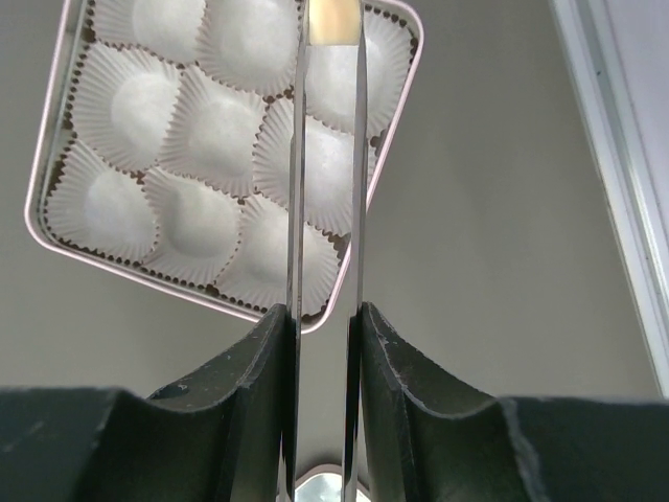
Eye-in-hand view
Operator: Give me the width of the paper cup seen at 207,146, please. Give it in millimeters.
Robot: I'd say 48 mm.
